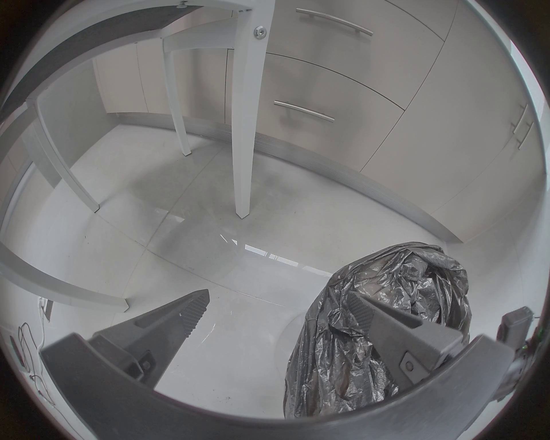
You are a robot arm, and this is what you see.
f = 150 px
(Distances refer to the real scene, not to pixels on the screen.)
How far is the spot at pixel [280, 170] to the spot at pixel [257, 225]? Answer in a sentence.
The distance is about 23.1 centimeters.

Tell me the distance from the viewpoint to the spot at pixel [177, 117]. Tell me briefly.
Close to 33.4 centimeters.

distance from the spot at pixel [216, 119] to the spot at pixel [229, 225]? Tell me briefly.
Close to 34.1 centimeters.

how about the spot at pixel [257, 225], is it farther than 79 centimeters from the camera
No.

Let me know the depth of the spot at pixel [208, 137]. Tell me briefly.
Looks like 53.0 centimeters.

